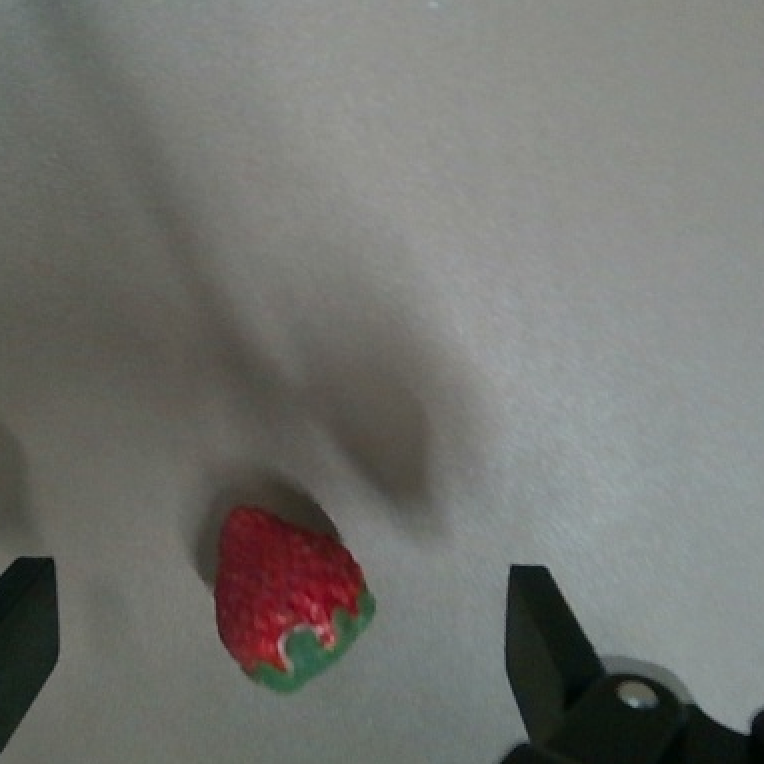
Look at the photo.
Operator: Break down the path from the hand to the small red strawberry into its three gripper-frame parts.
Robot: 0cm right, 1cm up, 1cm back
